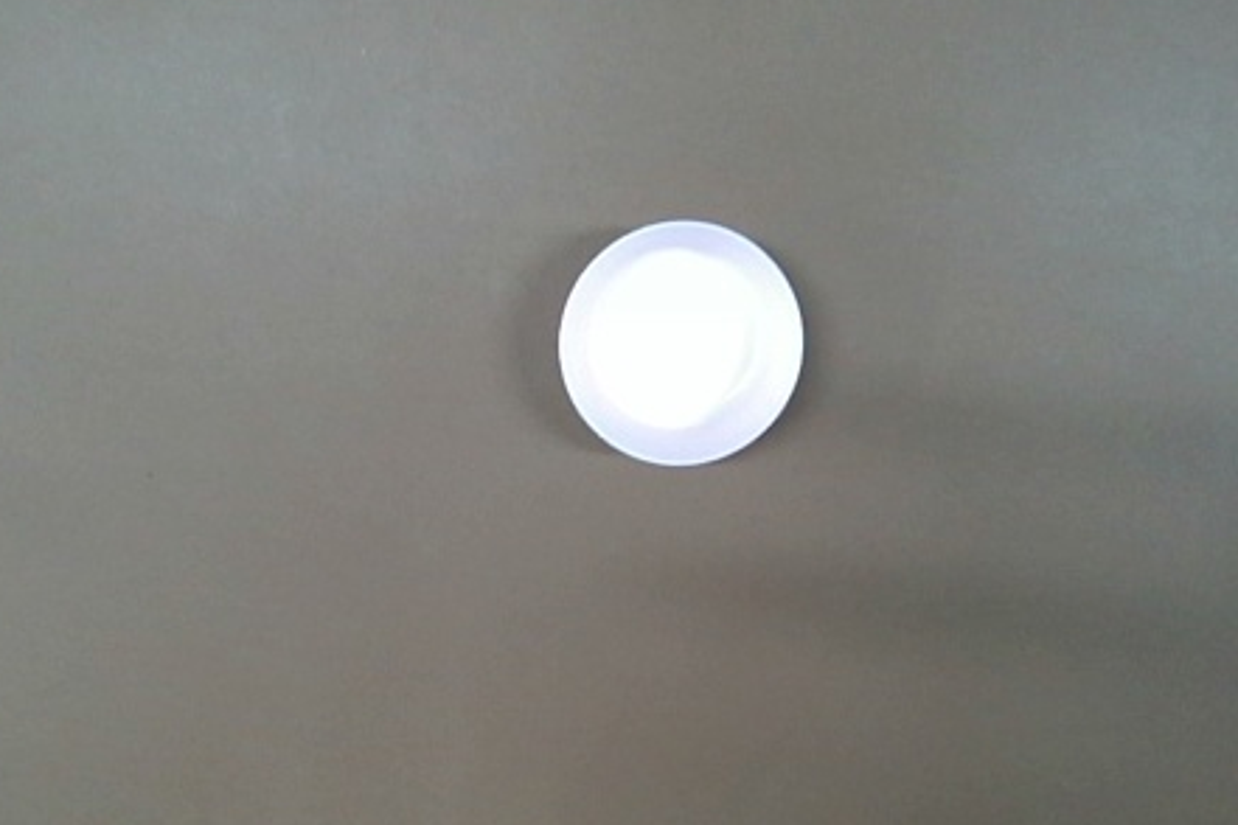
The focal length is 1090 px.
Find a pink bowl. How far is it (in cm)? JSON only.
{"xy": [680, 343], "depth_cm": 57.9}
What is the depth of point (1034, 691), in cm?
60.8
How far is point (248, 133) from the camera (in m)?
0.57
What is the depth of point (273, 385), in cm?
60.0
